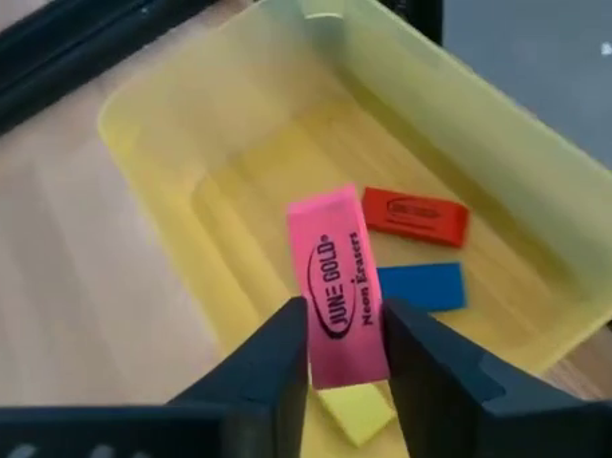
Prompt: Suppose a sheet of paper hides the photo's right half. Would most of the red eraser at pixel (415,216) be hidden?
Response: yes

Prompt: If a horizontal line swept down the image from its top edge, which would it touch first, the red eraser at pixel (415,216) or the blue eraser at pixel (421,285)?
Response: the red eraser

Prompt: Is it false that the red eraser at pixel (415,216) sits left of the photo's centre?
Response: yes

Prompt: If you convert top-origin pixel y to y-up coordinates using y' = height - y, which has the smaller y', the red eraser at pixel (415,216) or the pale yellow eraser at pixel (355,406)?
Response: the pale yellow eraser

